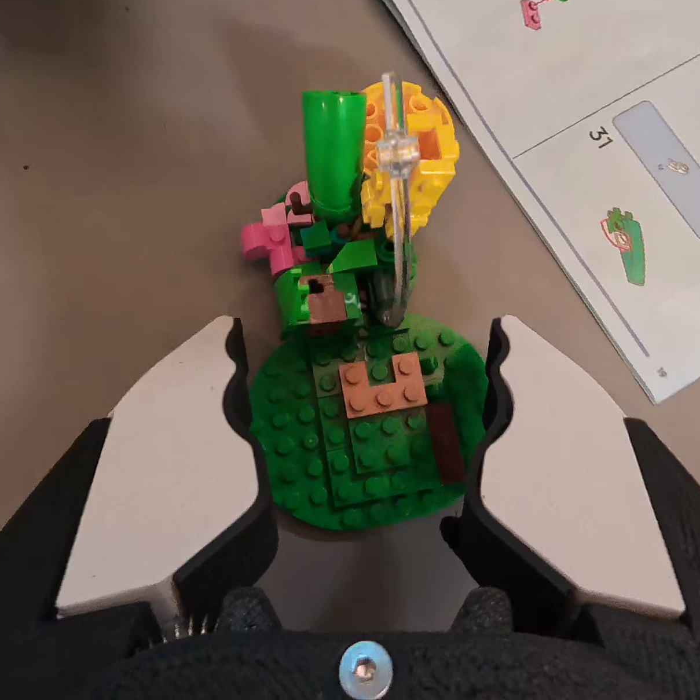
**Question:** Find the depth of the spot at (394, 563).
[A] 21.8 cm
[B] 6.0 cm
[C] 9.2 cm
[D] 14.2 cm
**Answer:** D

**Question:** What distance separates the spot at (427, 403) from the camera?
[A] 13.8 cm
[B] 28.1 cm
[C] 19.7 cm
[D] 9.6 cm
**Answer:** A

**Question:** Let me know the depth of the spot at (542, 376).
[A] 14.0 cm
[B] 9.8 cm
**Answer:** B

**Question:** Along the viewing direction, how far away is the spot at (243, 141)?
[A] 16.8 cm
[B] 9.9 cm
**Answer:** A

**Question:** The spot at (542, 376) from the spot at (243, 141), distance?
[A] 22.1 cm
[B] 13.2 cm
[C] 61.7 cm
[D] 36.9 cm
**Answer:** B

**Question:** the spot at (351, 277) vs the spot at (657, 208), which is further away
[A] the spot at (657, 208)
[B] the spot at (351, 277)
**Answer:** A

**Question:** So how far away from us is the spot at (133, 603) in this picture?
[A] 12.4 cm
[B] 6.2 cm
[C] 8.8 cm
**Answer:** B

